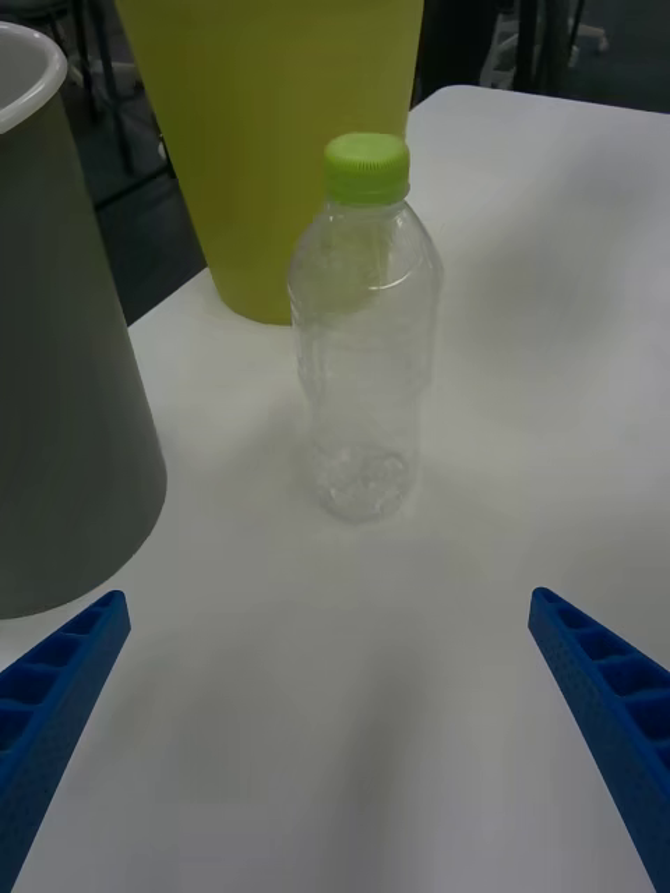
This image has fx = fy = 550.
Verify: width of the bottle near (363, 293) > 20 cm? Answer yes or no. No.
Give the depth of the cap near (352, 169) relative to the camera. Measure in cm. The distance between the lens and the cap near (352, 169) is 18.8 cm.
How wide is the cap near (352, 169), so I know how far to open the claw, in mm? To grasp the cap near (352, 169), the gripper must open about 29 mm.
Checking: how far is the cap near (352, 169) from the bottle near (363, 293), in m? From the cap near (352, 169) to the bottle near (363, 293) it is 0.044 m.
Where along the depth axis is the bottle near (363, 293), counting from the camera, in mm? The bottle near (363, 293) lies at roughly 214 mm from the camera.
